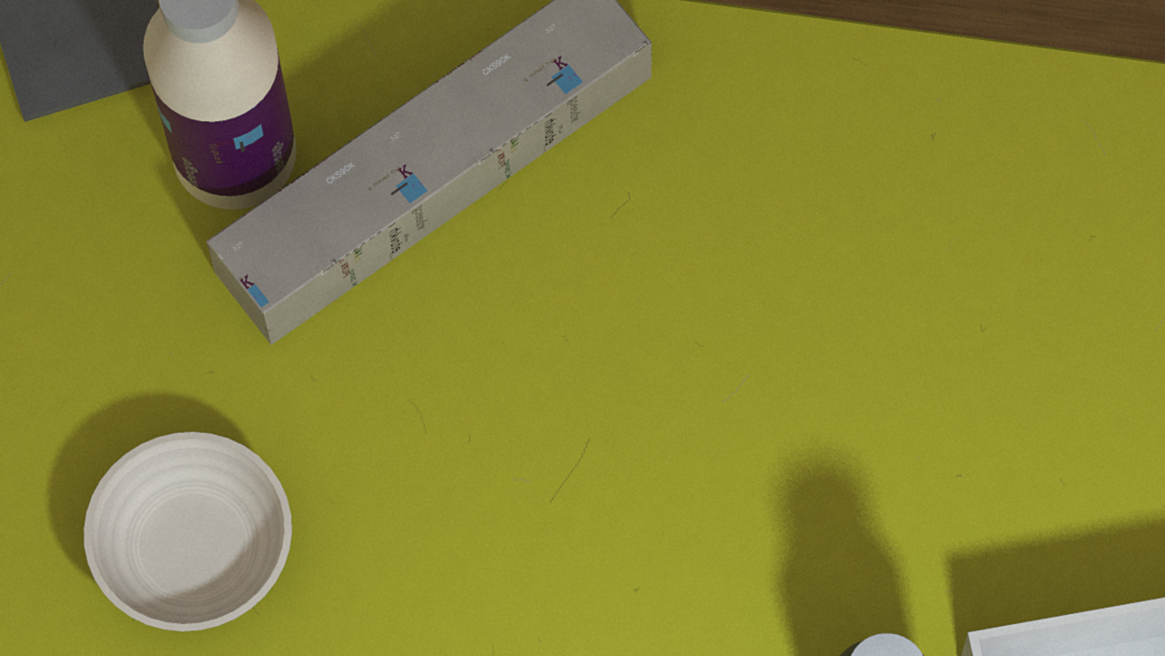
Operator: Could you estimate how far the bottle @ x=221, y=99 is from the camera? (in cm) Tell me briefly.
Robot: It's about 159 cm away.
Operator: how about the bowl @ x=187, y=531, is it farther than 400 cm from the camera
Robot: No.
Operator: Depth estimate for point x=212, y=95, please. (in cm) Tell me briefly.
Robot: I'd say 159 cm.
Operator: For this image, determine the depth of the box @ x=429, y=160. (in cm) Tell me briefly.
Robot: Somewhere near 166 cm.
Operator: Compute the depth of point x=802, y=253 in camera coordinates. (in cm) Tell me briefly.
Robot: Maybe 169 cm.
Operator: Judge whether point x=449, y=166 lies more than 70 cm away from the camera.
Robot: Yes.
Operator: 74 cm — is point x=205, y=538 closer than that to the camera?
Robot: No.
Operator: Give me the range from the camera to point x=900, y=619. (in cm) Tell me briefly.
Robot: 163 cm, roughly.
